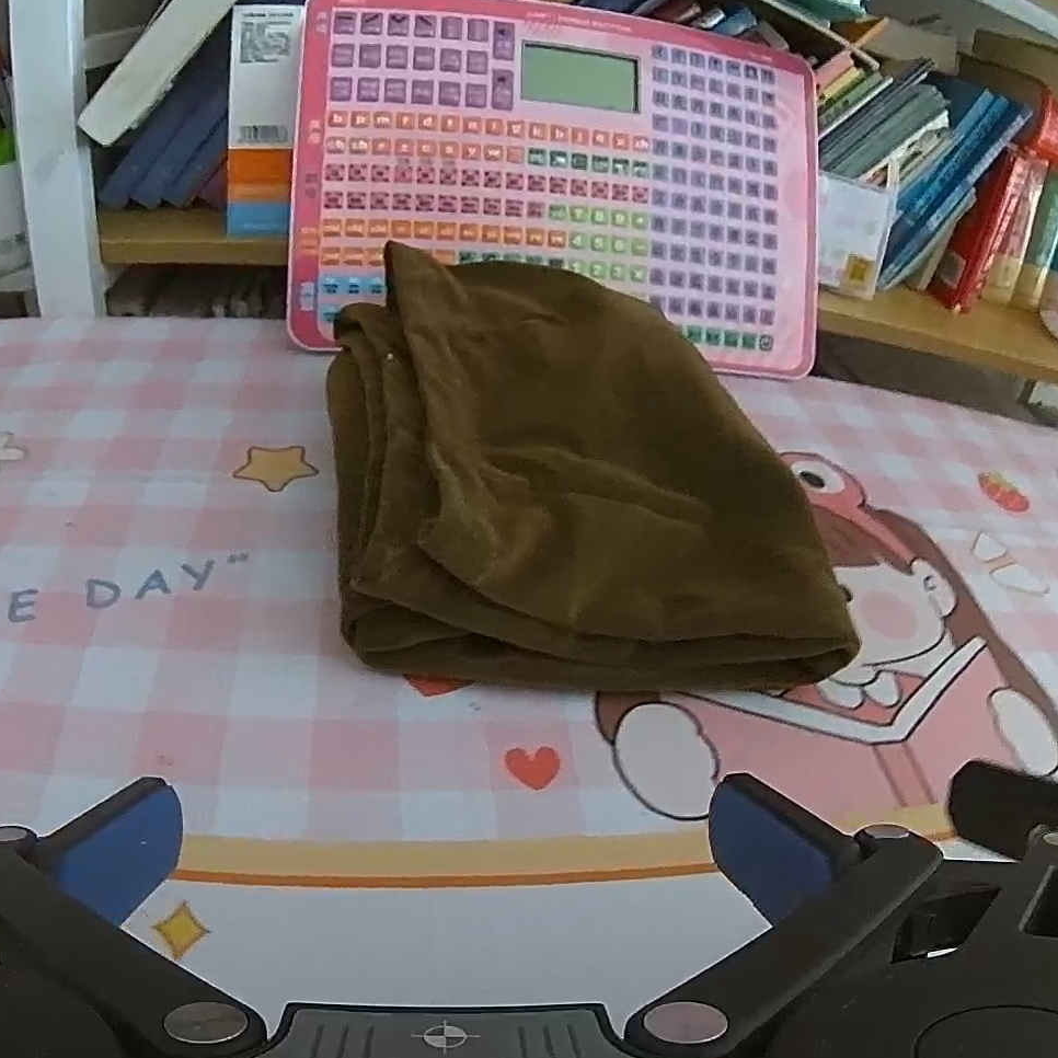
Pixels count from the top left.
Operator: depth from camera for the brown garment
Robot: 26.3 centimetres
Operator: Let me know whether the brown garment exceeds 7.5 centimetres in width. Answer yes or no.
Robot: Yes
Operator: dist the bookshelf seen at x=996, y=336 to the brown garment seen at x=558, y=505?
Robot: 47.7 centimetres
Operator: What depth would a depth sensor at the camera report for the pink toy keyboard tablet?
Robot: 40.5 centimetres
